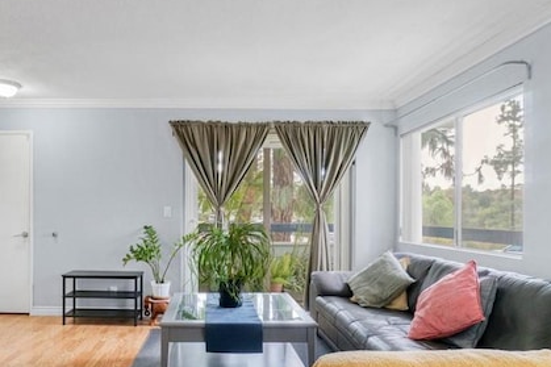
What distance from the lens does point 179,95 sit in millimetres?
4314

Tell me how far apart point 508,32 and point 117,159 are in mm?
3584

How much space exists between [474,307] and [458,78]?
2035 mm

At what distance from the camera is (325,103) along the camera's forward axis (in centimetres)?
460

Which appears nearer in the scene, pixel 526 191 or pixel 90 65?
pixel 526 191

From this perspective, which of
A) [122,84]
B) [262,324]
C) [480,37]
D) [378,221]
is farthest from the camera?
[378,221]

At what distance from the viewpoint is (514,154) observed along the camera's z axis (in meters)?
3.03

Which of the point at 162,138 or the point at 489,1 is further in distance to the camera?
the point at 162,138

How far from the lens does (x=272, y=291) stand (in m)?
4.44

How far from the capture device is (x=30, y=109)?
425 centimetres

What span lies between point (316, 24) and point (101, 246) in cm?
312

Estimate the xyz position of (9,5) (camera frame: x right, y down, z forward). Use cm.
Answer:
(-162, -108, 237)

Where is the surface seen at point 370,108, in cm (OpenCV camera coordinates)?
(101, -81, 472)

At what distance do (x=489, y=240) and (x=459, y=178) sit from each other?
623mm

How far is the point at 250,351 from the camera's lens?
2.38m

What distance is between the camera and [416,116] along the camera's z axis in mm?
4290

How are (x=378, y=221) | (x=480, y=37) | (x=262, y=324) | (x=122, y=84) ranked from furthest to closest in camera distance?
(x=378, y=221) > (x=122, y=84) > (x=480, y=37) > (x=262, y=324)

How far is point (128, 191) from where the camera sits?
4.30 meters

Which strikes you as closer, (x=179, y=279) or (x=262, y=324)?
(x=262, y=324)

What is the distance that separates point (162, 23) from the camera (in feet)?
8.81

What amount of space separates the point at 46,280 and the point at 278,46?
135 inches

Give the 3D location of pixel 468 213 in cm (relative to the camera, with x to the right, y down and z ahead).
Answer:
(153, 26, 348)

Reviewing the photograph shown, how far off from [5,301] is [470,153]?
4845 millimetres
